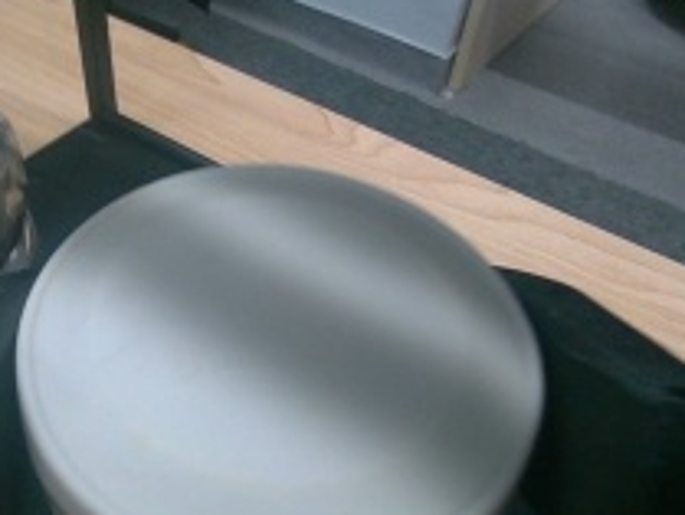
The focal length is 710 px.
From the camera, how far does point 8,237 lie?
134mm

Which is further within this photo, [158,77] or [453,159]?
[453,159]

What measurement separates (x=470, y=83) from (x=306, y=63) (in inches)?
14.34

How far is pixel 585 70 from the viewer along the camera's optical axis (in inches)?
70.03

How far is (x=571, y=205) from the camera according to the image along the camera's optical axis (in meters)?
1.41

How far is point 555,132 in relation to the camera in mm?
1572

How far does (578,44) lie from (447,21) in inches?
18.30

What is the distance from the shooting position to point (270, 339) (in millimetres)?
66

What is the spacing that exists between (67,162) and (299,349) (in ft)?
0.86

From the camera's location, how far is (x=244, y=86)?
0.38 meters

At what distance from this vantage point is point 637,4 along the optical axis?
81.03 inches

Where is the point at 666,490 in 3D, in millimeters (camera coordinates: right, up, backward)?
(31, -23, -77)

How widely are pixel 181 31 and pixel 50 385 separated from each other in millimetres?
1752

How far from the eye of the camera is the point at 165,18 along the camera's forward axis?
67.53 inches

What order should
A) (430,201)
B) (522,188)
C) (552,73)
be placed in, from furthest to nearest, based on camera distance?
(552,73) → (522,188) → (430,201)

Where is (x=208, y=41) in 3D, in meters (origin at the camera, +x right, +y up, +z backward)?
(-0.318, 0.511, -1.663)

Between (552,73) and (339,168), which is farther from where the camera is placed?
(552,73)
